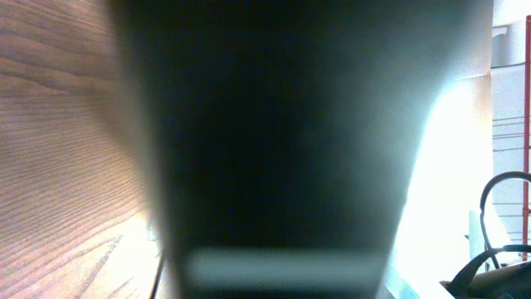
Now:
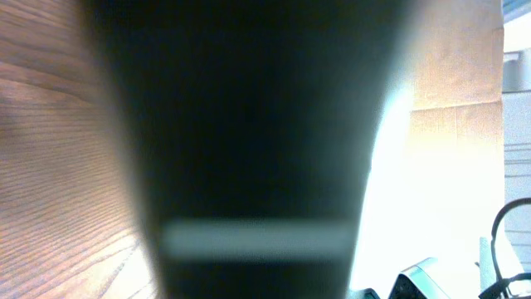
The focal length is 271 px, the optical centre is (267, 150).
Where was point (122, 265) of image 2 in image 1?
[105, 258]
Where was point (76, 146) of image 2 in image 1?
[43, 137]
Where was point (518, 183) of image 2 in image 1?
[504, 157]
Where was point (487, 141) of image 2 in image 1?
[475, 116]
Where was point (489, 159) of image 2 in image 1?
[477, 133]
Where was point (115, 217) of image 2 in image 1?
[93, 209]
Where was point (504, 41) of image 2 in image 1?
[493, 15]
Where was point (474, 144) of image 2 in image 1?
[462, 120]
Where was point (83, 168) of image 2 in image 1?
[52, 159]
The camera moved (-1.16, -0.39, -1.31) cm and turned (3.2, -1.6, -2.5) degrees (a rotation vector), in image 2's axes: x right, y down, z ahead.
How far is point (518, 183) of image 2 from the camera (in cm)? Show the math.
In image 1: (504, 157)
Lens distortion: small
Without the rotation = (504, 157) rotated by (-3.2, 1.6, 2.5) degrees = (518, 183)
Parallax in x = 518 - 518 = 0 px, too small to triangulate
Estimated depth ~ 299.4 cm
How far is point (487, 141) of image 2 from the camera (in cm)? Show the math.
In image 1: (475, 116)
Lens distortion: small
Without the rotation = (475, 116) rotated by (-3.2, 1.6, 2.5) degrees = (487, 140)
Parallax in y = 140 - 141 = -1 px, too small to triangulate
Estimated depth ~ 81.0 cm
